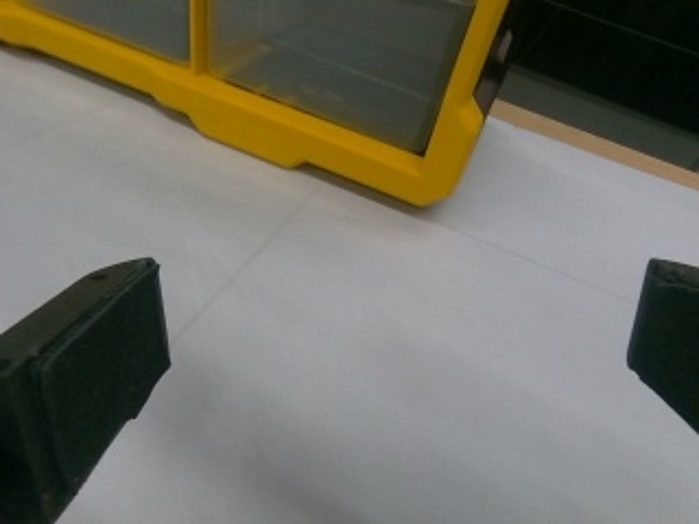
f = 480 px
real distance the spot at pixel 84,352 to the spot at pixel 293,433: 3.3 in
range the spot at pixel 514,485 to the spot at pixel 479,79: 5.7 in
estimated depth of the spot at pixel 84,352: 2.5 in
the spot at pixel 514,485 distance to camera: 5.4 in
